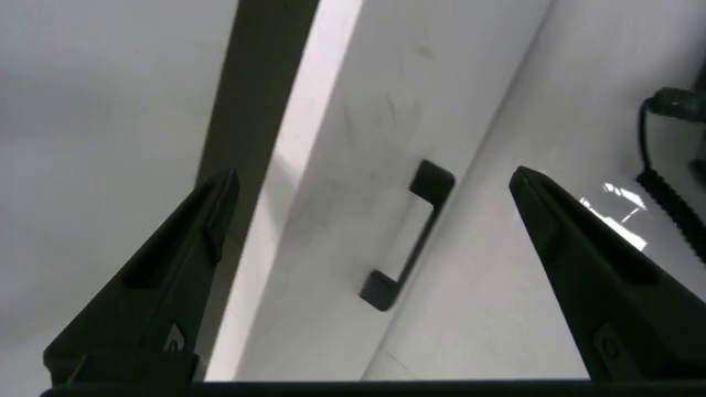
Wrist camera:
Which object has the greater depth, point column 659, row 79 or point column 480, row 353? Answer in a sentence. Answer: Ranking point column 659, row 79 and point column 480, row 353 by depth, the farther comes out as point column 480, row 353.
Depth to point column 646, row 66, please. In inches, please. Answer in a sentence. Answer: The distance between the camera and point column 646, row 66 comes out to 18.5 inches.
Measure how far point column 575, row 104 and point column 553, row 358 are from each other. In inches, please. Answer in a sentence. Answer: From point column 575, row 104 to point column 553, row 358 it is 15.1 inches.
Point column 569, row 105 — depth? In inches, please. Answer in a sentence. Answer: Relative to the camera, point column 569, row 105 sits at a depth of 20.4 inches.
